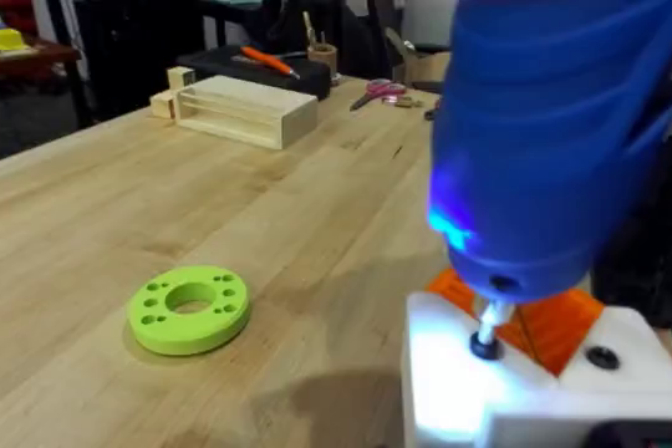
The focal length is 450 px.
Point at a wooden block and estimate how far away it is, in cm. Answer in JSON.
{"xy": [263, 116], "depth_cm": 65.2}
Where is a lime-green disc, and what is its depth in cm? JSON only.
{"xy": [188, 306], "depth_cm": 37.4}
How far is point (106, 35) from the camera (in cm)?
178.9
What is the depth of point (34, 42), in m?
1.360
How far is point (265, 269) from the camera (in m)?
0.430
